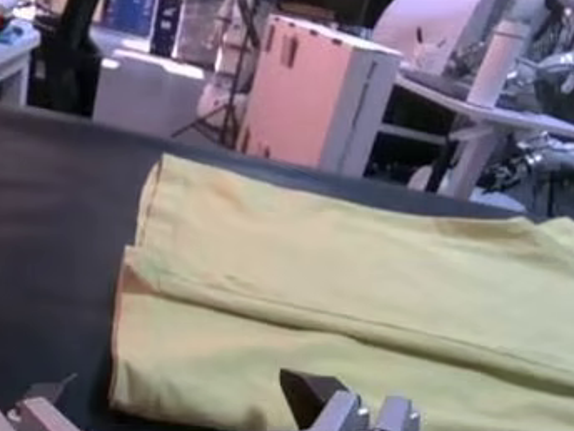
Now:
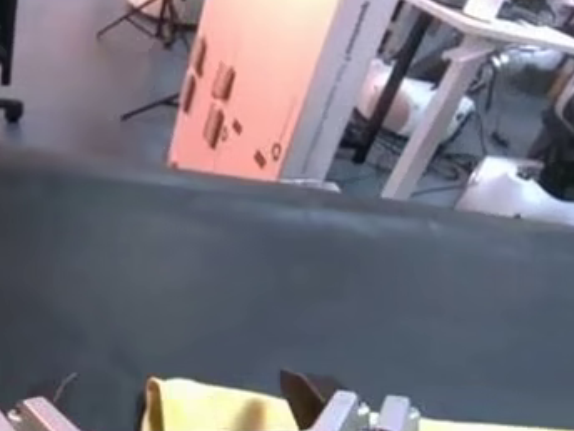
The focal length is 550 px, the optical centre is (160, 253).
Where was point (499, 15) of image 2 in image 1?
[500, 105]
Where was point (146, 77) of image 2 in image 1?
hidden
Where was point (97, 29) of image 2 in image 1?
[170, 132]
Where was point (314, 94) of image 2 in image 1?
[327, 158]
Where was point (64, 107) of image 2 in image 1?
hidden
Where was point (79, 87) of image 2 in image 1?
hidden
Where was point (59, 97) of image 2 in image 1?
hidden
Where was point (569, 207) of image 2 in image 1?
out of view
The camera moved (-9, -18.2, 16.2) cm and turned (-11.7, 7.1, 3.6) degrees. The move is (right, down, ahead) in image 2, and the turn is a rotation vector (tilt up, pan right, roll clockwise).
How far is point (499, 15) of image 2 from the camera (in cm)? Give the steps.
In image 1: (500, 105)
Lens distortion: small
Without the rotation = (500, 105) rotated by (11.7, -7.1, -3.6) degrees = (422, -29)
Disparity in x = 422 - 499 = -77 px
Pixels from centre = 422 - 160 = 262 px
Depth = (focal length × move right - pixels from centre × move ahead) / disparity = (550 × (-9) - 262 × 16.2) / (-77) = (-4950 - 4244.4) / (-77) = -9194.4 / (-77) = 119.4 cm
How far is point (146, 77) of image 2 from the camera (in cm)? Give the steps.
In image 1: hidden, so can't triangulate
Depth ≈ 278.3 cm
